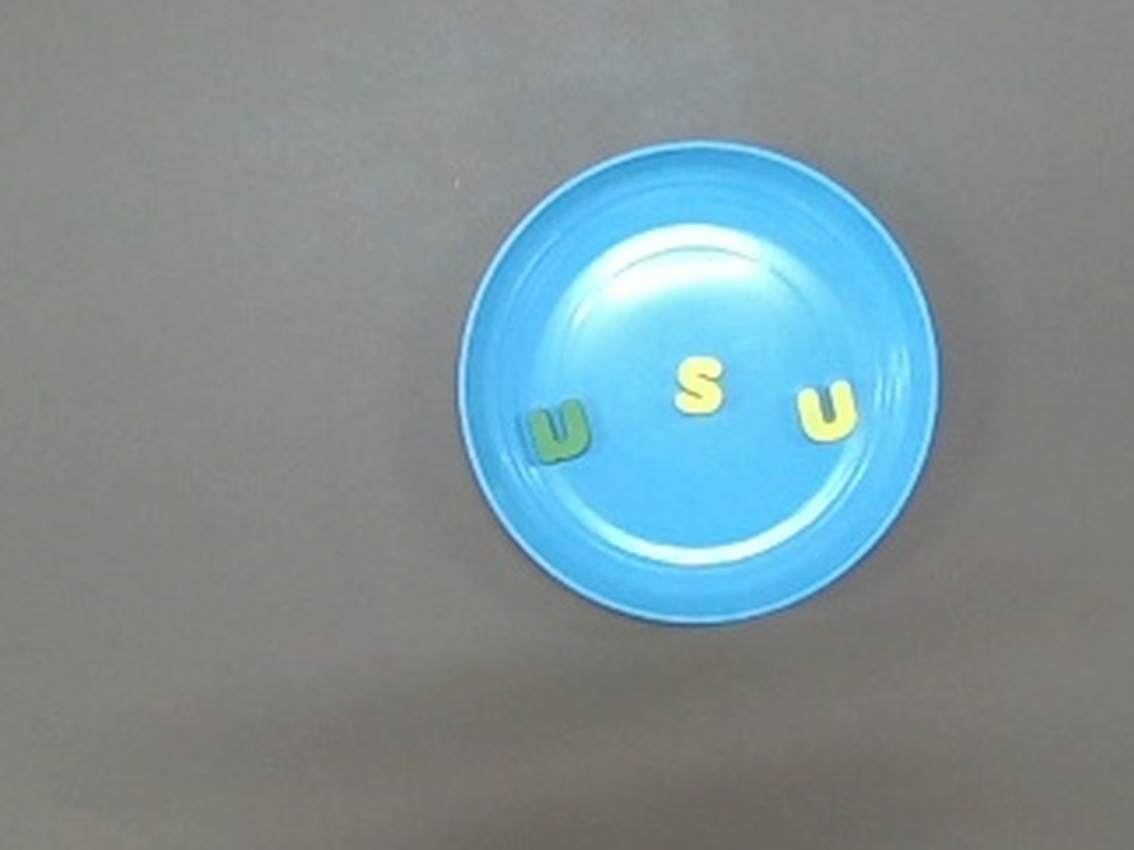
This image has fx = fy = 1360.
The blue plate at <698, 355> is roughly 197 millimetres across.
